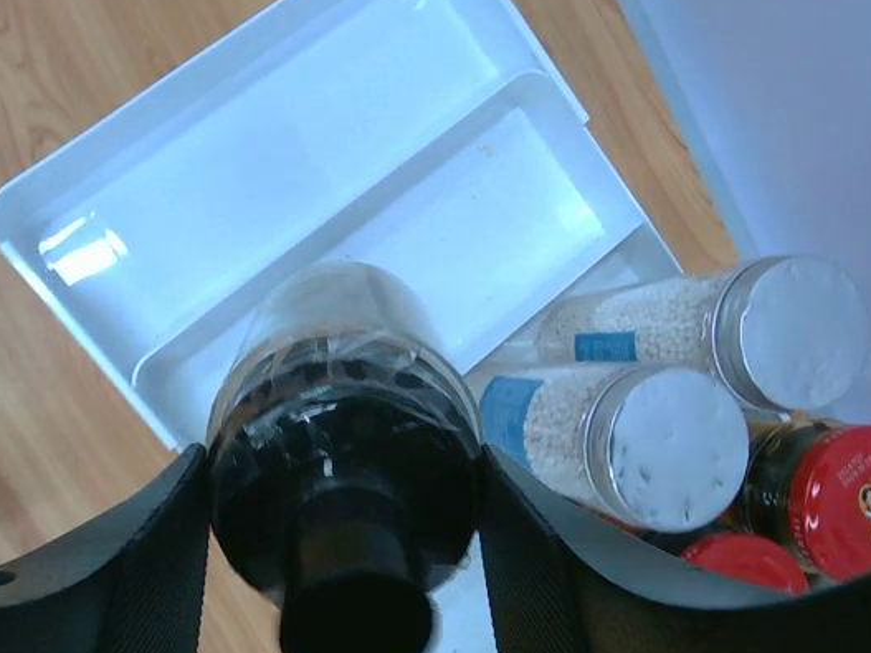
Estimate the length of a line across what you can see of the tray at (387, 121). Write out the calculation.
True size ≈ 26.7 cm
Opposite edges: (98, 362), (564, 82)
Apparent size = √((564 − 98)² + (362 − 82)²) = 544 px
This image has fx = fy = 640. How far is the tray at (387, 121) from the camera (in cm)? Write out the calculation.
Distance = focal length × true size ÷ apparent size = 640 × 26.7 ÷ 544 = 31.4 cm
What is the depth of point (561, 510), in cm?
10.0
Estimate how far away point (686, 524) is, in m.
0.22
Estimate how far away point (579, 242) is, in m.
0.37
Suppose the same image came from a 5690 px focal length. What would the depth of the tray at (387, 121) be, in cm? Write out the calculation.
Distance = focal length × true size ÷ apparent size = 5690 × 26.7 ÷ 544 = 279.3 cm
